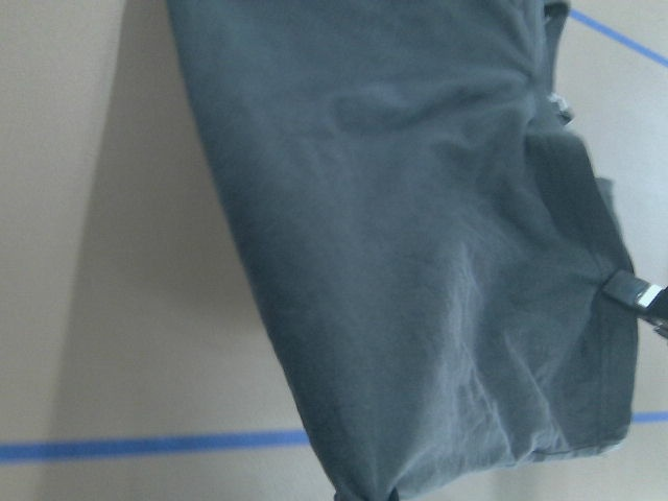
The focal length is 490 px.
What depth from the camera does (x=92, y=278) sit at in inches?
10.04

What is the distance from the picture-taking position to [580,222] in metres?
0.365

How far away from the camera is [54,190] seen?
0.250 m

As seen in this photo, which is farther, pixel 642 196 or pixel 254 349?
pixel 642 196

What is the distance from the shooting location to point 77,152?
0.841 ft

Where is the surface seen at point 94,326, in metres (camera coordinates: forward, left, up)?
(0.254, 0.126, -0.038)

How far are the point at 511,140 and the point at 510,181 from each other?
0.032 metres

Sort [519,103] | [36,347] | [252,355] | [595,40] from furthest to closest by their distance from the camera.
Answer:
[595,40]
[519,103]
[252,355]
[36,347]

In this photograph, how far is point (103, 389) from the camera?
0.255 meters

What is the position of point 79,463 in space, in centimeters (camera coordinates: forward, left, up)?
(24.4, 12.9, -10.7)

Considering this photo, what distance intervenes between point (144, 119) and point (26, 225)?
8.3 cm

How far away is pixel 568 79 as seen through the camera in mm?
447

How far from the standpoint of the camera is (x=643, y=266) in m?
0.476

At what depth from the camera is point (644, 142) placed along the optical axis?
495 millimetres

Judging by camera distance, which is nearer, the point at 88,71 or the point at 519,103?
the point at 88,71

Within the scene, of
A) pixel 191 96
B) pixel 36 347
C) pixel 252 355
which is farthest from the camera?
pixel 252 355

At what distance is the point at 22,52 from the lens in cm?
24.7

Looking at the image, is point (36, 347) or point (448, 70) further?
point (448, 70)

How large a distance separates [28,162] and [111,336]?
9.8 centimetres

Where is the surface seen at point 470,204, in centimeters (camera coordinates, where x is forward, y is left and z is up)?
(33.5, -9.4, 3.4)

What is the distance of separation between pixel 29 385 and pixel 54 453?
3.6 cm

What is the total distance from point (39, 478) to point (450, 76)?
1.138 feet

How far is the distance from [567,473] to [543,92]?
12.41 inches
